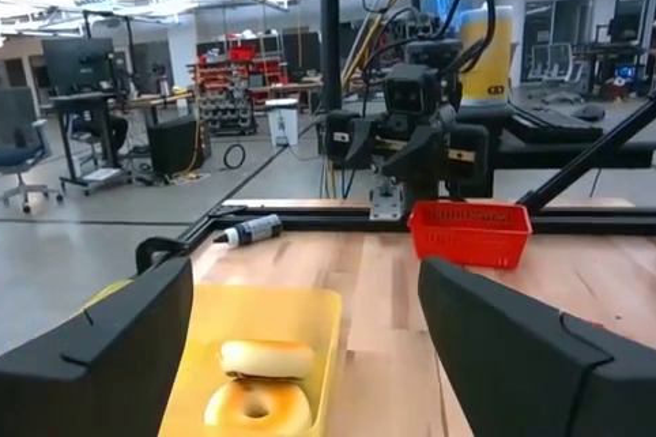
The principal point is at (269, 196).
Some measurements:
> In centimeters, how far is the orange doughnut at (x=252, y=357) from the fingertips along x, y and z, given camera axes x right, y down, z forward? Positive values mean it lies in that axis's positive direction from the fingertips.
(-2.4, 11.1, 24.6)
